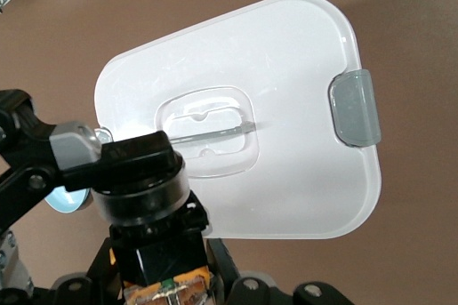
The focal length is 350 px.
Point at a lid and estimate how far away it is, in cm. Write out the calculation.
Location: (258, 92)
Endpoints: (206, 22), (284, 238)
Size in pixels = √((284 - 206)² + (238 - 22)²) = 230 px
Real size ≈ 24.1 cm
Depth = focal length × real size / size in pixels = 350 × 24.1 / 230 = 36.7 cm
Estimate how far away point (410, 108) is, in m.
0.40
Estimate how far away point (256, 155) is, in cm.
36.0
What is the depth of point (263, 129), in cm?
35.2
